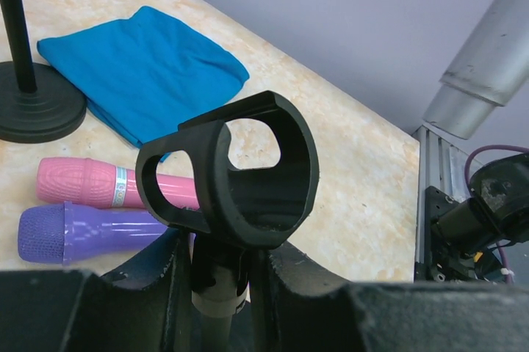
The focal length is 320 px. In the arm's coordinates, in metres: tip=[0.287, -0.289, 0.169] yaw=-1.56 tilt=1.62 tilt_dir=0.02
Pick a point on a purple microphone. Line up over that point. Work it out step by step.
Purple microphone: pixel (69, 232)
Where the gripper would land: (160, 321)
Gap right in the image ≈ -0.081 m
Gap up in the image ≈ 0.038 m
Image right, in the arm's axes = (cos(yaw), sin(yaw)) = (cos(-1.56), sin(-1.56)) = (0.011, -1.000)
Image up, in the arm's axes = (-sin(yaw), cos(yaw)) = (1.000, 0.011)
Move = gap right × image right + gap up × image up = -0.081 × (0.011, -1.000) + 0.038 × (1.000, 0.011) = (0.037, 0.081) m
Goal = tip + move = (0.287, -0.289) + (0.037, 0.081) = (0.324, -0.208) m
Length of the move = √(0.037² + 0.081²) = 0.089 m
Lined up already (within 0.02 m)? 0.089 ≥ 0.02, so no
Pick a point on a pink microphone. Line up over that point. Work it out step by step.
Pink microphone: pixel (86, 181)
Where the gripper would land: (160, 321)
Gap right in the image ≈ -0.083 m
Gap up in the image ≈ 0.089 m
Image right, in the arm's axes = (cos(yaw), sin(yaw)) = (cos(-1.56), sin(-1.56)) = (0.011, -1.000)
Image up, in the arm's axes = (-sin(yaw), cos(yaw)) = (1.000, 0.011)
Move = gap right × image right + gap up × image up = -0.083 × (0.011, -1.000) + 0.089 × (1.000, 0.011) = (0.088, 0.084) m
Goal = tip + move = (0.287, -0.289) + (0.088, 0.084) = (0.375, -0.205) m
Length of the move = √(0.088² + 0.084²) = 0.122 m
Lined up already (within 0.02 m)? 0.122 ≥ 0.02, so no
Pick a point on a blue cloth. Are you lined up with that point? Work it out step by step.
Blue cloth: pixel (153, 75)
Where the gripper would land: (160, 321)
Gap right in the image ≈ -0.055 m
Gap up in the image ≈ 0.297 m
Image right, in the arm's axes = (cos(yaw), sin(yaw)) = (cos(-1.56), sin(-1.56)) = (0.011, -1.000)
Image up, in the arm's axes = (-sin(yaw), cos(yaw)) = (1.000, 0.011)
Move = gap right × image right + gap up × image up = -0.055 × (0.011, -1.000) + 0.297 × (1.000, 0.011) = (0.296, 0.058) m
Goal = tip + move = (0.287, -0.289) + (0.296, 0.058) = (0.583, -0.231) m
Length of the move = √(0.296² + 0.058²) = 0.302 m
Lined up (within 0.02 m)? 0.302 ≥ 0.02, so no
